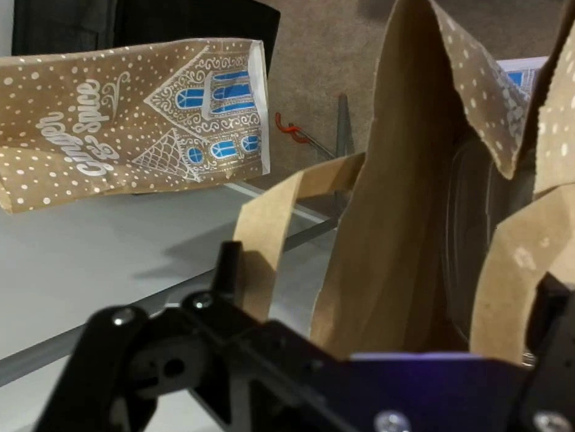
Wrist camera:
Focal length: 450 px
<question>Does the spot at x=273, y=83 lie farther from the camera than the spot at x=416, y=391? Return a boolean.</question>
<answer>true</answer>
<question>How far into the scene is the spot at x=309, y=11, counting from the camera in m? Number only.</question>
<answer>1.7</answer>
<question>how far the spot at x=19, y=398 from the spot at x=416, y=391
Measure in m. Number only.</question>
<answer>0.7</answer>
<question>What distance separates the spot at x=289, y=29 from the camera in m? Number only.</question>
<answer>1.7</answer>
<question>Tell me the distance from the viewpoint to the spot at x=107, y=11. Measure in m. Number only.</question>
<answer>1.2</answer>
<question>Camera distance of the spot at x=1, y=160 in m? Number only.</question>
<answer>0.4</answer>
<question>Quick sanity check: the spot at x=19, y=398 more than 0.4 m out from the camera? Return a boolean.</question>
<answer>true</answer>
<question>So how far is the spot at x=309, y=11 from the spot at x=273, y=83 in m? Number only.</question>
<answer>0.3</answer>
